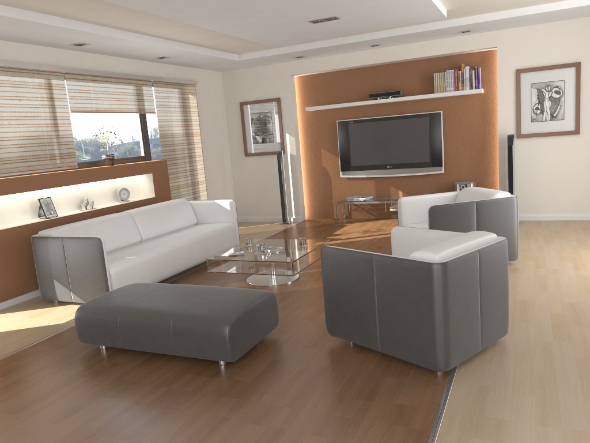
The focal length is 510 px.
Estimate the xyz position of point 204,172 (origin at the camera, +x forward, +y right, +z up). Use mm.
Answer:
(7941, -1410, 766)

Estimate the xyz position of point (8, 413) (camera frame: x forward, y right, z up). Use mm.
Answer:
(2811, -1574, -1057)

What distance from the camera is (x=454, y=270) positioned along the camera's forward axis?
2735 millimetres

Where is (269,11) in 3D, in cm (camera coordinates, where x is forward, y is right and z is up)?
(468, -23, 192)

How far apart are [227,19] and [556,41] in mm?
4227

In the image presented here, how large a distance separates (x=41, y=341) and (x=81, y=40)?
3.07 metres

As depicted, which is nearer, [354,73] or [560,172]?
[560,172]

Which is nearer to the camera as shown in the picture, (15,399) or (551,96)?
(15,399)

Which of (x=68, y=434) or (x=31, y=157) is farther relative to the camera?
(x=31, y=157)

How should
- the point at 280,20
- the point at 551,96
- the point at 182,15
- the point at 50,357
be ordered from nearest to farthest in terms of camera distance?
1. the point at 50,357
2. the point at 182,15
3. the point at 280,20
4. the point at 551,96

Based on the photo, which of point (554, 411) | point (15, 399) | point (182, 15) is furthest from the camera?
point (182, 15)

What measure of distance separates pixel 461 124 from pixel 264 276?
3934mm

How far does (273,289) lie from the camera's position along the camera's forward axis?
4.72 meters

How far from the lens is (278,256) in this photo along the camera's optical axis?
15.4ft

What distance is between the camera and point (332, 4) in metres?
4.60

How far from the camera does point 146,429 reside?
100 inches

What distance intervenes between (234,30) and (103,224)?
243 centimetres

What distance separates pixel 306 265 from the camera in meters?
4.72

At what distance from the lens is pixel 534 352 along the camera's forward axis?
303 cm

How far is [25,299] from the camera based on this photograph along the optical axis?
16.5ft

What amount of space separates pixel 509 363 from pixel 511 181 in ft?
14.2

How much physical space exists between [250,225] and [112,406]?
5.60 meters

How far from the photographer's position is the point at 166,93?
7.12 meters
